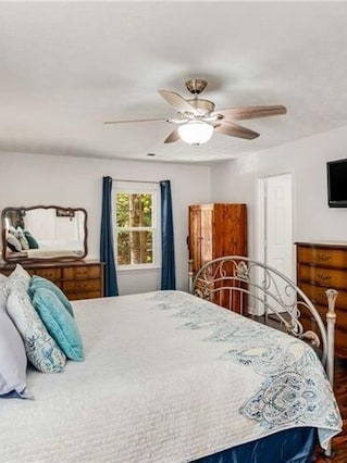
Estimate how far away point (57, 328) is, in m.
1.890
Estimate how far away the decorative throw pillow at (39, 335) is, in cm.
173.9
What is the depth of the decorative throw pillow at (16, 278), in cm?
213.7
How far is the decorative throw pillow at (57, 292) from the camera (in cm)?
236.3
